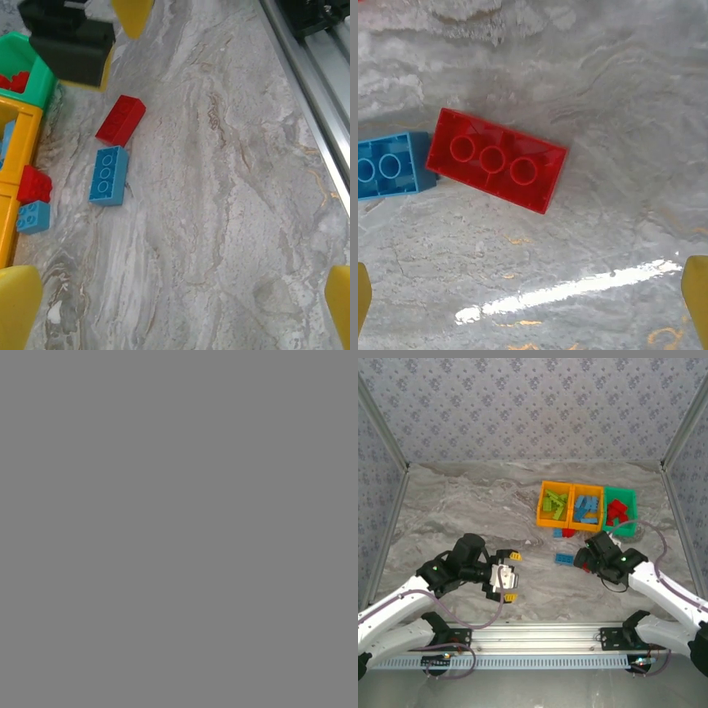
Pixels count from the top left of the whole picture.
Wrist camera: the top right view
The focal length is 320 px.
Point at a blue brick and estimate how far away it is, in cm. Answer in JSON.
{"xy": [365, 168], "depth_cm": 17.2}
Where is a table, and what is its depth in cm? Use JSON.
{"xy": [652, 81], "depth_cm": 15.3}
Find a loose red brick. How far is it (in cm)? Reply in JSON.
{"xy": [494, 160], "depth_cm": 15.4}
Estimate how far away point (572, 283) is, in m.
0.170
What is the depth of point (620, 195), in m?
0.160
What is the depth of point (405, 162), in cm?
16.4
